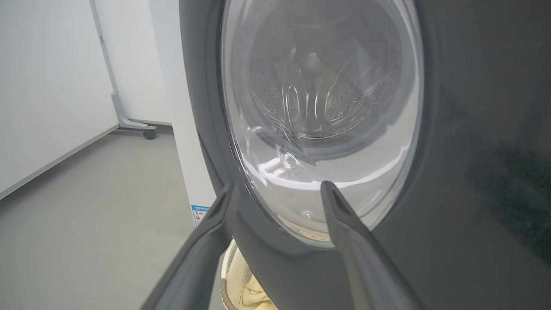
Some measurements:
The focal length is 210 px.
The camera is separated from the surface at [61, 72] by 80 cm.
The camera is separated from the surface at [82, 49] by 87 cm.
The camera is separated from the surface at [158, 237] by 62 cm.
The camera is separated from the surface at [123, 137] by 118 cm.
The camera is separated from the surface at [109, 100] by 106 cm.
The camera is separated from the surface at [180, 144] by 46 cm.
